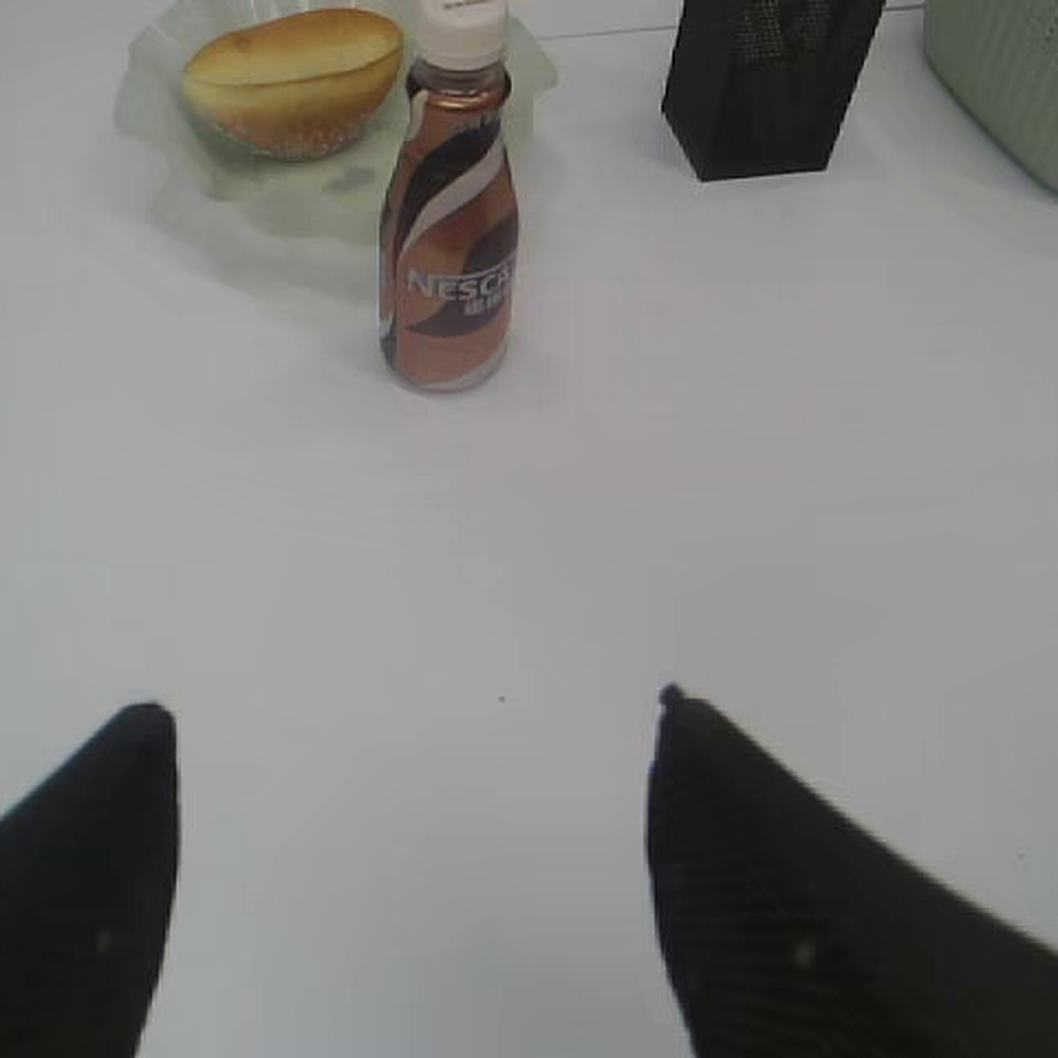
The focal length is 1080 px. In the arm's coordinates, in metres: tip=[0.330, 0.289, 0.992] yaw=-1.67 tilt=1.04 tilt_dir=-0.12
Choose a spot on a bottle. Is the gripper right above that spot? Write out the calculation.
Bottle: at (450, 234)
Where the gripper would land: below the image
Gap right in the image ≈ 0.024 m
Gap up in the image ≈ 0.287 m
Image right, in the arm's axes = (cos(yaw), sin(yaw)) = (cos(-1.67), sin(-1.67)) = (-0.099, -0.995)
Image up, in the arm's axes = (-sin(yaw), cos(yaw)) = (0.995, -0.099)
Move = gap right × image right + gap up × image up = 0.024 × (-0.099, -0.995) + 0.287 × (0.995, -0.099) = (0.283, -0.052) m
Target = tip + move = (0.330, 0.289) + (0.283, -0.052) = (0.613, 0.237) m
Distance to move = √(0.283² + (-0.052)²) = 0.288 m
Lined up (within 0.02 m)? 0.288 ≥ 0.02, so no
